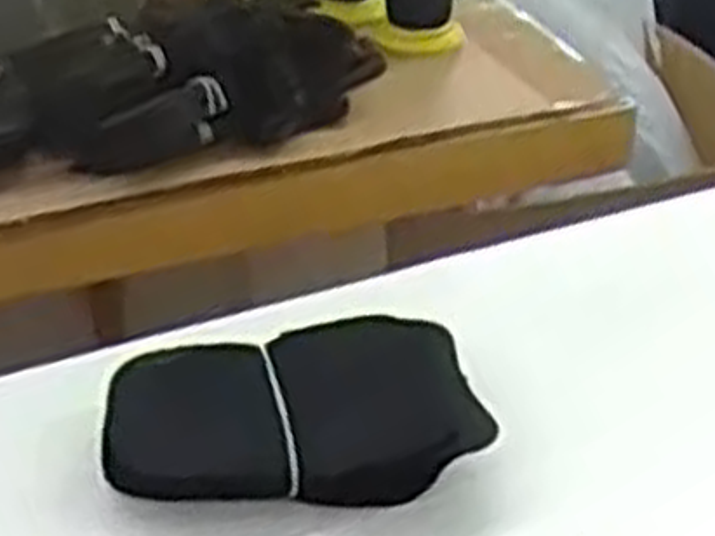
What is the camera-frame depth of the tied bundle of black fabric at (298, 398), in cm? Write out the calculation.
Opposite edges: (102, 419), (494, 419)
Real size across the line of sight ≈ 17.1 cm
Size in pixels = 494 - 102 = 392 px
Focal length ≈ 1350 px
Distance = focal length · real size / size in pixels = 1350 · 17.1 / 392 = 58.9 cm
